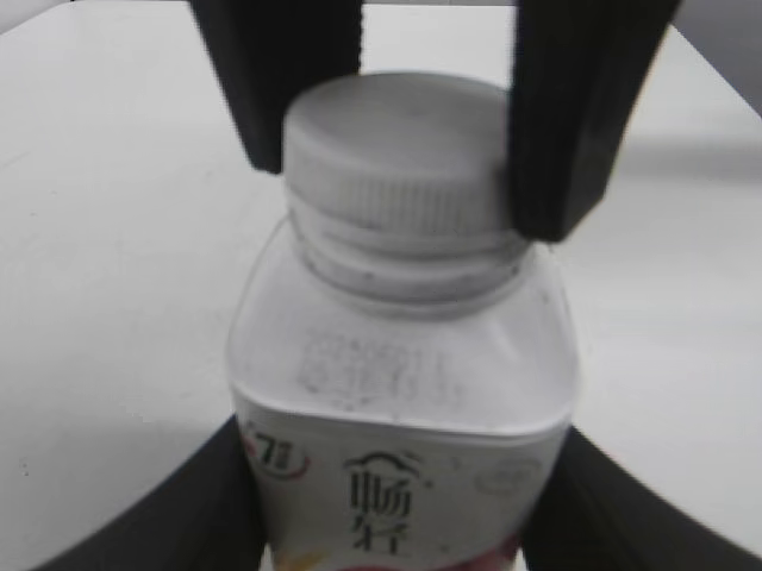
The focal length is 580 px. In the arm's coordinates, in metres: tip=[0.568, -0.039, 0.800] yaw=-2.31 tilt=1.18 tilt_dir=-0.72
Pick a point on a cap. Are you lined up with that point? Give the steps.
Cap: pixel (400, 155)
Going straight down, the gripper lands at: (394, 438)
Offset right in the image ~ 0.003 m
Offset up in the image ~ 0.000 m
Image right, in the arm's axes = (cos(yaw), sin(yaw)) = (cos(-2.31), sin(-2.31)) = (-0.674, -0.739)
Image up, in the arm's axes = (-sin(yaw), cos(yaw)) = (0.739, -0.674)
Move = offset right * image right + offset up * image up = 0.003 * (-0.674, -0.739) + 0.000 * (0.739, -0.674) = (-0.002, -0.002) m
New position = tip + move = (0.568, -0.039) + (-0.002, -0.002) = (0.566, -0.041) m
Length of the move = sqrt((-0.002)**2 + (-0.002)**2) = 0.003 m
Lined up (within 0.02 m)? 0.003 < 0.02, so yes
